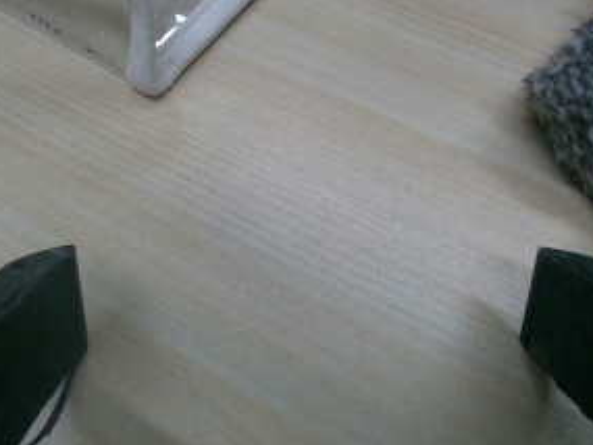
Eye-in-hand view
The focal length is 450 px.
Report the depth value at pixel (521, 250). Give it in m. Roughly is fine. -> 0.11 metres
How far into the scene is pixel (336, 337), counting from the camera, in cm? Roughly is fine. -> 10 centimetres
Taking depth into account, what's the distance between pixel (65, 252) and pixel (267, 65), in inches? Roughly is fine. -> 3 inches
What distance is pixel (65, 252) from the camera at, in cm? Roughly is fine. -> 7 centimetres
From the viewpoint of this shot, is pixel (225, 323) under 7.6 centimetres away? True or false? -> false
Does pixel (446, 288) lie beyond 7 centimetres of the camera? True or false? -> true
